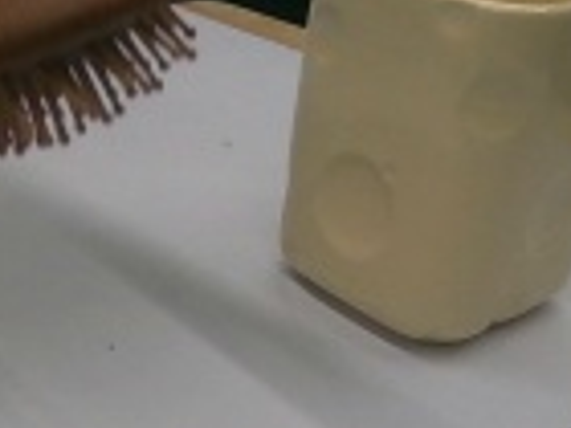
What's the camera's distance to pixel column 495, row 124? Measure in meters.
about 0.261 meters
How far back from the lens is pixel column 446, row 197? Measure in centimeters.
about 27.1 centimeters
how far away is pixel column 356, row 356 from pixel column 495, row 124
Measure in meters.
about 0.084 meters
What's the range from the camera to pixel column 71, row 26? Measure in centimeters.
about 21.4 centimeters
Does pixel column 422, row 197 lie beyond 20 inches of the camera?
no
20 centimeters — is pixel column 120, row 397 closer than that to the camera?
no
